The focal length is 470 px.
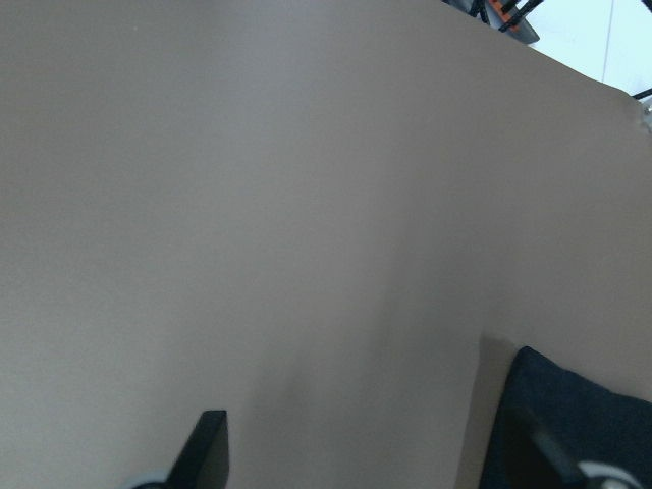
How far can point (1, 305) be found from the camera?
0.23 m

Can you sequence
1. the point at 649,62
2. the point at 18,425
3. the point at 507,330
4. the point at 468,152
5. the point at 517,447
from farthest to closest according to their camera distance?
1. the point at 649,62
2. the point at 468,152
3. the point at 507,330
4. the point at 18,425
5. the point at 517,447

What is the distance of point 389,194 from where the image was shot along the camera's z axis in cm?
31.4

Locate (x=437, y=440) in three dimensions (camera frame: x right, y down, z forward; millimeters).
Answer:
(63, 110, 269)

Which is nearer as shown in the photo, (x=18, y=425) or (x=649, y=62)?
(x=18, y=425)

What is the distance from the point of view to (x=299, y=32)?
32.7 centimetres

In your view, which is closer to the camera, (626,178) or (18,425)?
(18,425)

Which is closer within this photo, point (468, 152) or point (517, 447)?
point (517, 447)

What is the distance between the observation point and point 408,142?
1.081 feet

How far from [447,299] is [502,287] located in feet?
0.14

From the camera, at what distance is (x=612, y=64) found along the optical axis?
52.2 centimetres

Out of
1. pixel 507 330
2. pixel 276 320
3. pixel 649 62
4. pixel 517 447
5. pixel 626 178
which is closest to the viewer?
pixel 517 447

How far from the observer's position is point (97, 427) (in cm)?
22.4

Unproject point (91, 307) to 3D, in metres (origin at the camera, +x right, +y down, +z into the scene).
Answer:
(-0.120, 0.031, 0.242)

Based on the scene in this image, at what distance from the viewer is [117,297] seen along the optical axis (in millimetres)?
247

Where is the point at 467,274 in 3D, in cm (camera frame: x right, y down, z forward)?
(9.2, 1.8, 31.1)

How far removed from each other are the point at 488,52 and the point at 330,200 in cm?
18.6

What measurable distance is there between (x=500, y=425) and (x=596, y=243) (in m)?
0.16

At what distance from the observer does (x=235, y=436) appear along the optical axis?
0.24 metres

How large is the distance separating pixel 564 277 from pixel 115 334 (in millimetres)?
291

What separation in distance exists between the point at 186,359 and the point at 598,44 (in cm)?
54.5

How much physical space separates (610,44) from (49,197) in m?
0.58

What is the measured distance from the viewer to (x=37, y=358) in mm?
227
